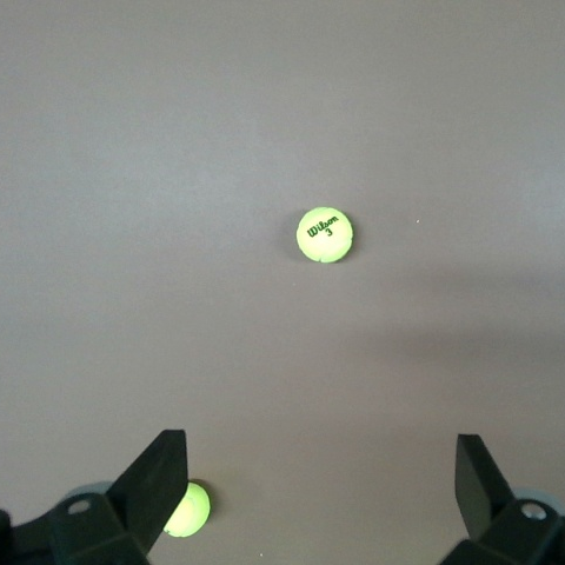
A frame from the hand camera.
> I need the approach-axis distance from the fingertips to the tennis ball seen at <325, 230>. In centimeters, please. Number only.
38.8
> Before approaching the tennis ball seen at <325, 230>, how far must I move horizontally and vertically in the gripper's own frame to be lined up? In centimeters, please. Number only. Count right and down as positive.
(-2.1, -9.7)
